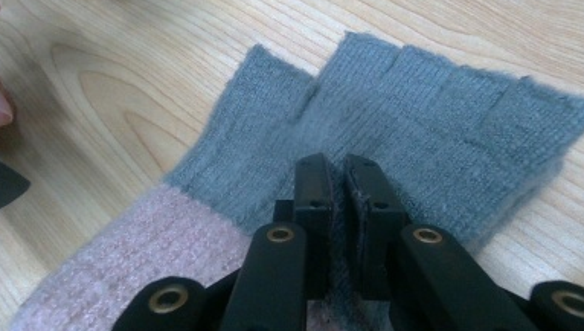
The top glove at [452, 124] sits 100 millimetres from the camera.
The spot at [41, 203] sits 142 millimetres from the camera.
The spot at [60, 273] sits 114 millimetres from the camera.
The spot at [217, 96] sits 154 millimetres from the camera.
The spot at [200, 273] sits 99 millimetres from the camera.
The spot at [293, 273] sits 58 millimetres from the camera.
